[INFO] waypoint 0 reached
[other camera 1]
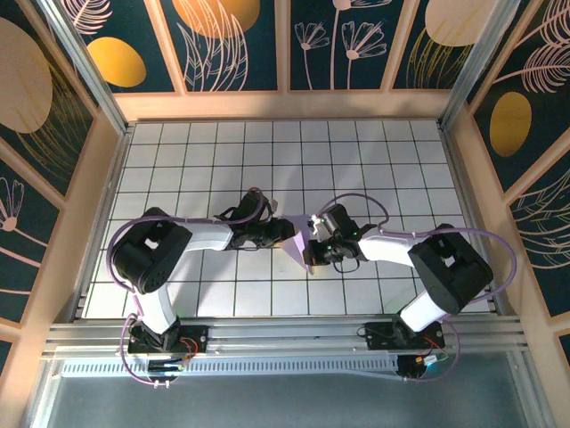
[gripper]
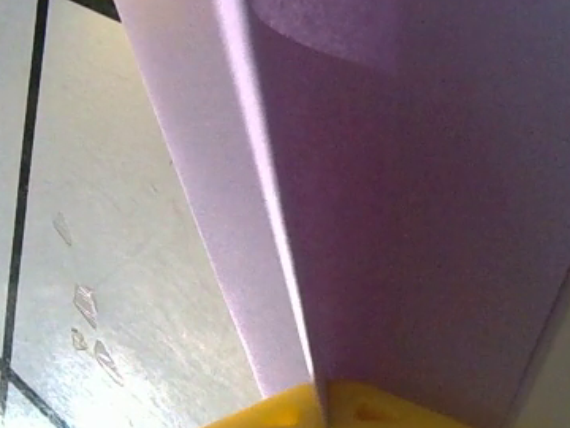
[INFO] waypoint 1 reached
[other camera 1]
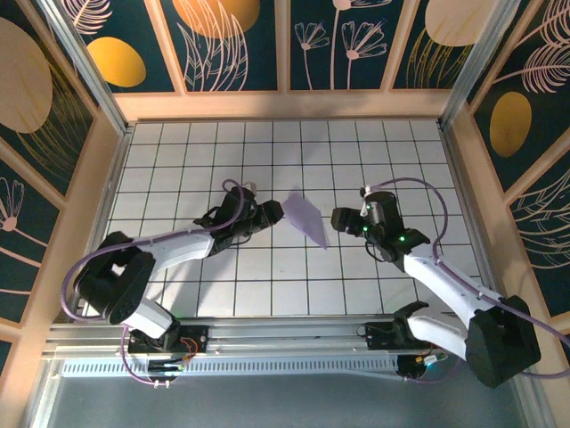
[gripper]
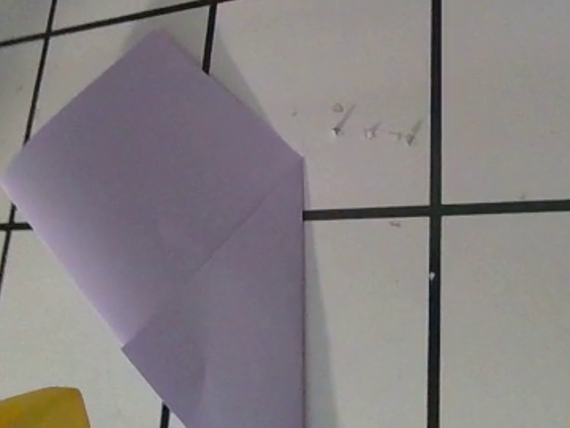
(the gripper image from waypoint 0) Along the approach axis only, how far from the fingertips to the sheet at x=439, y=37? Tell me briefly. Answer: Around 0.011 meters to go.
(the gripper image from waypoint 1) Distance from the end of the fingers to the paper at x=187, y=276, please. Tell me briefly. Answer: About 0.157 meters from the paper at x=187, y=276.
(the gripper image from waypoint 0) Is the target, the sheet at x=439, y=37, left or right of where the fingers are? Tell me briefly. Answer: It's right for the sheet at x=439, y=37.
